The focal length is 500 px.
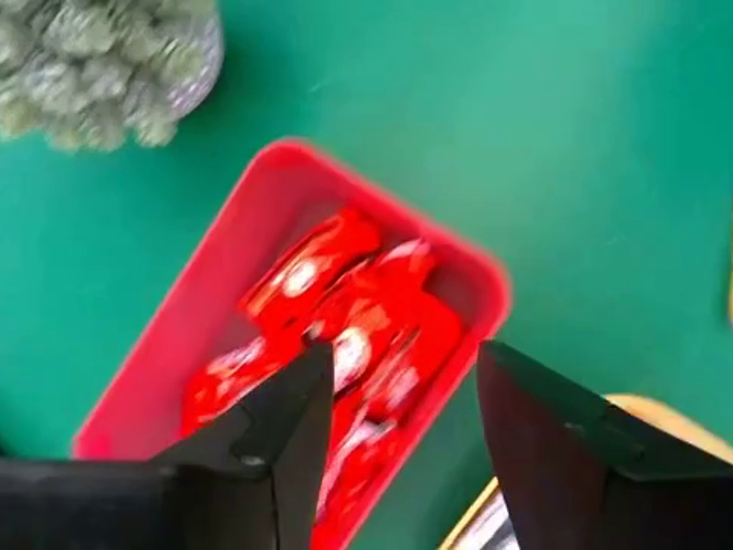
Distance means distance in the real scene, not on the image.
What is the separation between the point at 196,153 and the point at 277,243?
84mm

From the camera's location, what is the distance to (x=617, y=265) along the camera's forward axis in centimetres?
25.1

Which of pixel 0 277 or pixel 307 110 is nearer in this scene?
pixel 307 110

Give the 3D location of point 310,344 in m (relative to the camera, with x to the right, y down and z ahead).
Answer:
(-0.029, 0.035, 0.250)

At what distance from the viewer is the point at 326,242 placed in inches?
10.18

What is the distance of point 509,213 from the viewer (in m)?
0.26

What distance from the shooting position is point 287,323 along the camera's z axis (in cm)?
25.6

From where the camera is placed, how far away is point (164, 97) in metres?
0.23

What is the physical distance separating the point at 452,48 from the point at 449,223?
9.8cm

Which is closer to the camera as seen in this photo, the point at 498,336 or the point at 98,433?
the point at 98,433

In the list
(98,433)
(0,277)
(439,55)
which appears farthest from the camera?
(0,277)

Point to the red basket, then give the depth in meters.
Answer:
(307, 330), 0.251 meters

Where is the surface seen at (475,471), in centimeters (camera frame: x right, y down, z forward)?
(5.5, 10.0, 25.4)

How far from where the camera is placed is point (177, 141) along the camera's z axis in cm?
30.0

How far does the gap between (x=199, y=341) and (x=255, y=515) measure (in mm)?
218

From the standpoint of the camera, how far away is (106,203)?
305 millimetres

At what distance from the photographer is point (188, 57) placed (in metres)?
0.22

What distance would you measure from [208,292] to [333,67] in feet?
0.49
